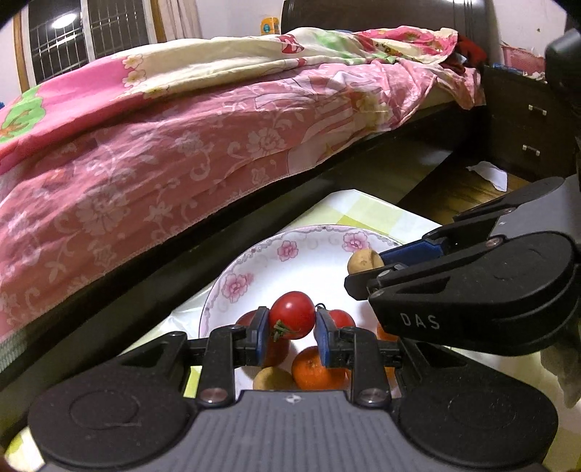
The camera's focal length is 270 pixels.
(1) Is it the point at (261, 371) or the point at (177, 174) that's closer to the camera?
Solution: the point at (261, 371)
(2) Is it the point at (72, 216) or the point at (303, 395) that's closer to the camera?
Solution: the point at (303, 395)
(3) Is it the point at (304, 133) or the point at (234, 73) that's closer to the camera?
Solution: the point at (234, 73)
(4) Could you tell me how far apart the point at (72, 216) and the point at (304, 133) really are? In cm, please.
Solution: around 24.5 cm
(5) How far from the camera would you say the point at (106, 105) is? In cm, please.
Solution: around 16.5 cm
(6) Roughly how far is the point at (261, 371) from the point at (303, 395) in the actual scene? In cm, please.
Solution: around 11.4 cm
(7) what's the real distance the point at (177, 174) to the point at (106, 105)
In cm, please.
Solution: around 9.7 cm
